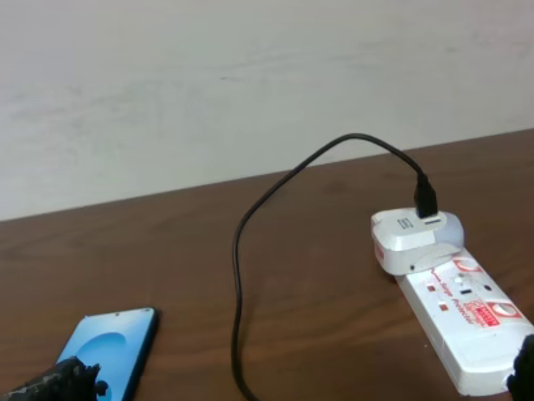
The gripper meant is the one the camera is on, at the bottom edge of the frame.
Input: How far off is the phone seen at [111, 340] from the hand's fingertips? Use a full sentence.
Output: The gap from the gripper tips to the phone seen at [111, 340] is around 11.4 inches.
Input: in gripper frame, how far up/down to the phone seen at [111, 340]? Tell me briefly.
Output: Move the gripper 5.9 inches down.
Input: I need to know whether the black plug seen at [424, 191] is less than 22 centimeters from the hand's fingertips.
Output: No.
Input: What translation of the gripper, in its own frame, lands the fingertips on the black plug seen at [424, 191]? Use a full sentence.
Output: It's 4.2 inches to the right, 1.5 inches down and 9.9 inches forward.
